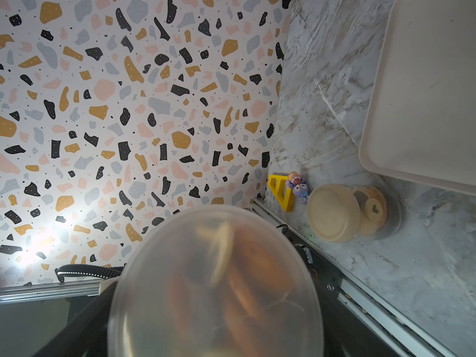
If this photo were printed on thin paper and viewed through the back against a light, would the frosted round lid at (191,314) appear to the right or left of the beige lid at (333,211)? Right.
Imagine looking back at the camera from the far side of the scene. Would the frosted round lid at (191,314) be on your right or left compared to the beige lid at (333,211)? Right.
Advising a photographer using on-camera flash on two matching objects: which risks being overexposed, the beige lid at (333,211) or the frosted round lid at (191,314)? The frosted round lid.
